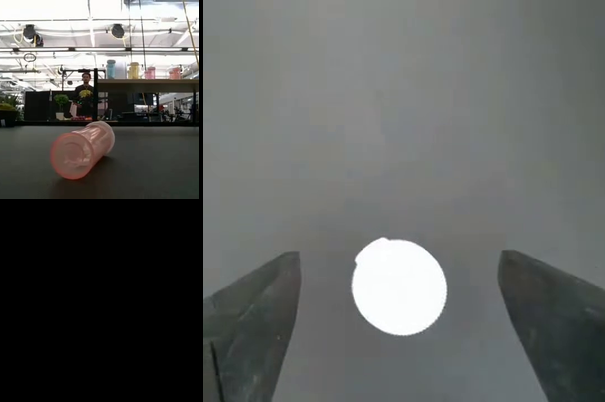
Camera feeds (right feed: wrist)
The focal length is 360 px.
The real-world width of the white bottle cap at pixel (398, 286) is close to 1.1 inches.
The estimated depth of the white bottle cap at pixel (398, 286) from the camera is 4.3 inches.
